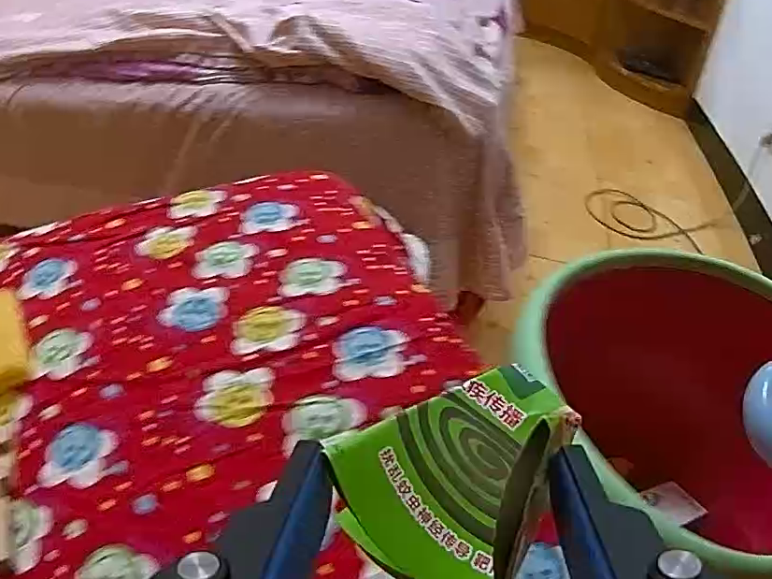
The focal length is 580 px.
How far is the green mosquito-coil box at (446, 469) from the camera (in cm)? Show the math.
Real size ≈ 4.3 cm
Edges: (358, 431), (540, 510)
Size in pixels = √((540 − 358)² + (510 − 431)²) = 198 px
Distance = focal length × real size / size in pixels = 580 × 4.3 / 198 = 12.6 cm
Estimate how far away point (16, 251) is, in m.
0.319
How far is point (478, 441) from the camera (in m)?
0.123
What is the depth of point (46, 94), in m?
0.810
